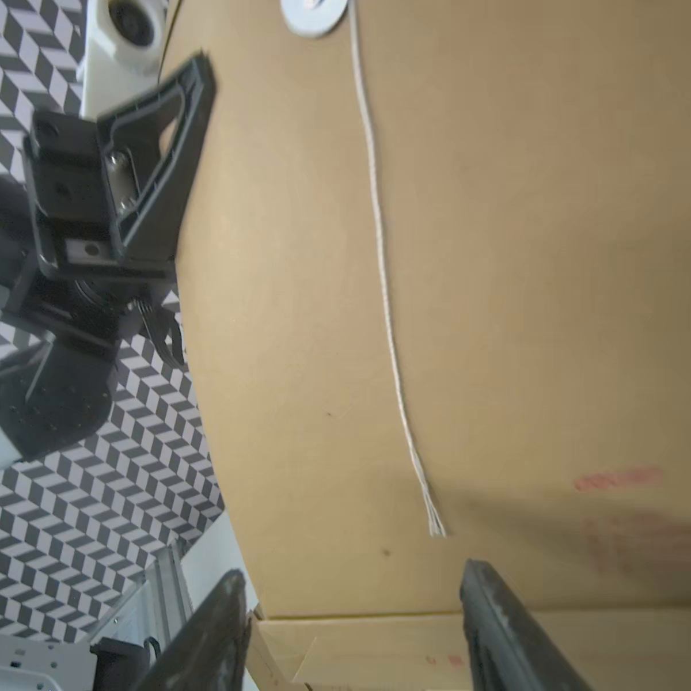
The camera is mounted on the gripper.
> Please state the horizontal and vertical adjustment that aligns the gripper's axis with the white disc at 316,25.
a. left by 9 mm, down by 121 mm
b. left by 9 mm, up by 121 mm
b
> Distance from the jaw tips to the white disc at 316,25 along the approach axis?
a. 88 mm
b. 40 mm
a
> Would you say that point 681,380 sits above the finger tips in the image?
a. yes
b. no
a
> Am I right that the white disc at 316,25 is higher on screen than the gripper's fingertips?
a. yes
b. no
a
